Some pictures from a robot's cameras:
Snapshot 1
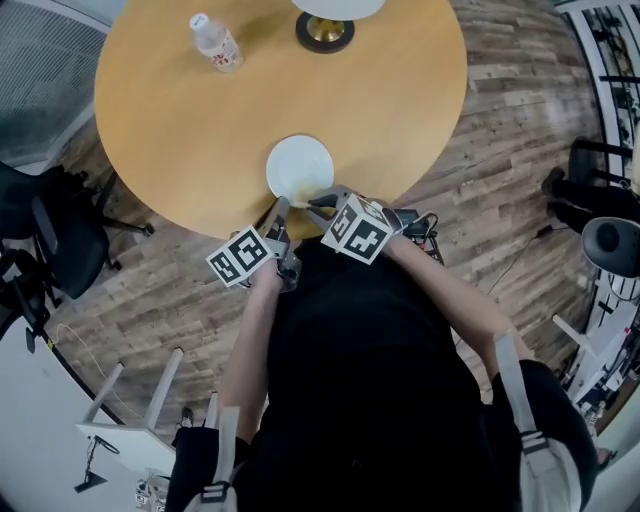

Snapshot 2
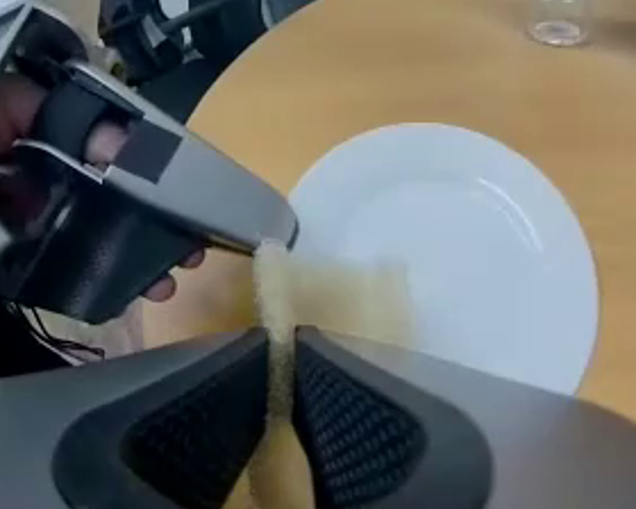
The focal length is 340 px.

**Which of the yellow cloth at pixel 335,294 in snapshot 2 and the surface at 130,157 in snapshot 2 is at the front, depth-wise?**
the surface at 130,157 in snapshot 2

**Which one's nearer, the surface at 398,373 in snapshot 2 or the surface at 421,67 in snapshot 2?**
the surface at 398,373 in snapshot 2

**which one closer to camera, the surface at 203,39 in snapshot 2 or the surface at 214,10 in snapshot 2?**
the surface at 214,10 in snapshot 2

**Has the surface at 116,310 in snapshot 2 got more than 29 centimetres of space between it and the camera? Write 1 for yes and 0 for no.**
0

